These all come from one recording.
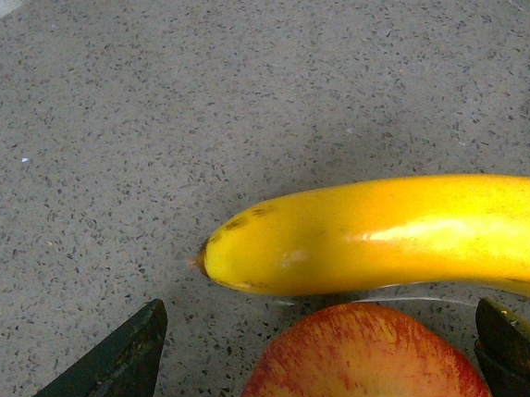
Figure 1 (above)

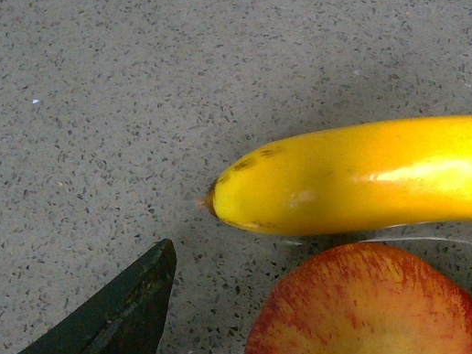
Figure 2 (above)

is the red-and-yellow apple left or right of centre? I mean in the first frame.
right
